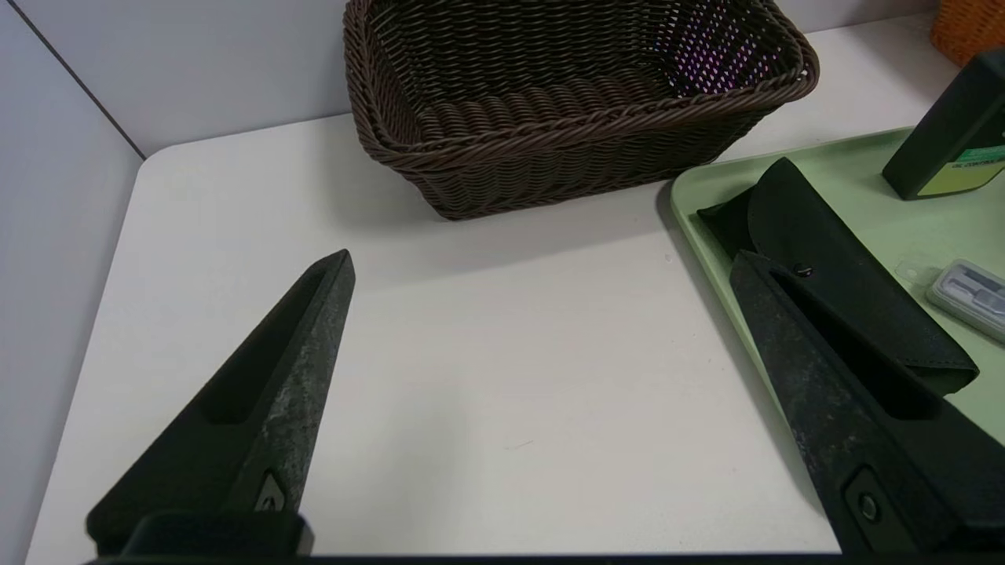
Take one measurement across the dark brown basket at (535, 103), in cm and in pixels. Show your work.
Real size ~ 26.4 cm
Opposite edges: (353, 109), (772, 109)
Apparent size = 772 - 353 = 419 px
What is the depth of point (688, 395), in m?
0.303
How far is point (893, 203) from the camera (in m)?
0.371
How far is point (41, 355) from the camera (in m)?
0.318
